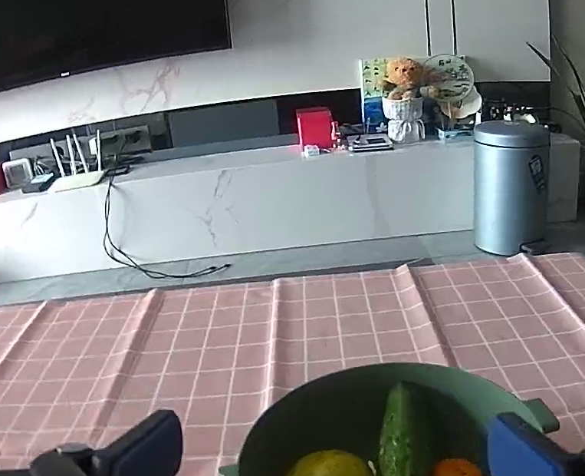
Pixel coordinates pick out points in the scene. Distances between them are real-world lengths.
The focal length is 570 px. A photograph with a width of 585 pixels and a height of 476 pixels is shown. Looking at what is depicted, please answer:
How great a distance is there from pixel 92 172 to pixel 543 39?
1.768 m

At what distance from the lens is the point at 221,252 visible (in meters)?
1.972

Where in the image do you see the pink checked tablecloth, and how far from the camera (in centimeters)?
(270, 334), 64.3 centimeters

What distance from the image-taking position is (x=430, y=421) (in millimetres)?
409

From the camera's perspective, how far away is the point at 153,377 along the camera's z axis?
1.922ft

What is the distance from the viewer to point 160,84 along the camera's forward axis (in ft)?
6.635

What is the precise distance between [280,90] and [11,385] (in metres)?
1.635

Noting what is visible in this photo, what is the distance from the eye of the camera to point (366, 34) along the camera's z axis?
1.978 m

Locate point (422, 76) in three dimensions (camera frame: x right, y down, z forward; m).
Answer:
(0.456, -0.583, 1.968)

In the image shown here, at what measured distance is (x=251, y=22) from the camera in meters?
1.956

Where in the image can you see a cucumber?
(402,457)

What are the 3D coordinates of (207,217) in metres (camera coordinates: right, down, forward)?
(-0.287, -0.070, 1.931)

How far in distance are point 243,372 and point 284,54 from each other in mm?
1631

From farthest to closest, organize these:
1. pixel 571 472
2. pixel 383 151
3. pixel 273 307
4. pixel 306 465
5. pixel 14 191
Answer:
1. pixel 14 191
2. pixel 383 151
3. pixel 273 307
4. pixel 306 465
5. pixel 571 472

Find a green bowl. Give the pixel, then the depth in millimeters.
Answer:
[316,403], 408 millimeters

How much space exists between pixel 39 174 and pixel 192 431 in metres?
1.875

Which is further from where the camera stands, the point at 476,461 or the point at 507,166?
the point at 507,166

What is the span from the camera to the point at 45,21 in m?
1.826

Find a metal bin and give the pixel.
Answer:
(509, 196)

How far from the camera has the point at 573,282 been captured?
0.671 metres

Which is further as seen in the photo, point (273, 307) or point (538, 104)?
point (538, 104)
